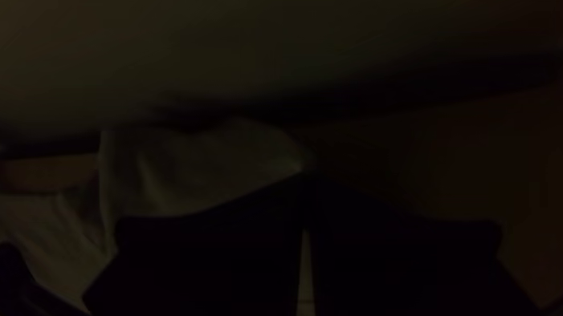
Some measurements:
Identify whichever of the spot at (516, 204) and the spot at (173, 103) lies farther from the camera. the spot at (173, 103)
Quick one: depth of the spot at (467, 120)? 14.4 cm
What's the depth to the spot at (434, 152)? 14.5 cm
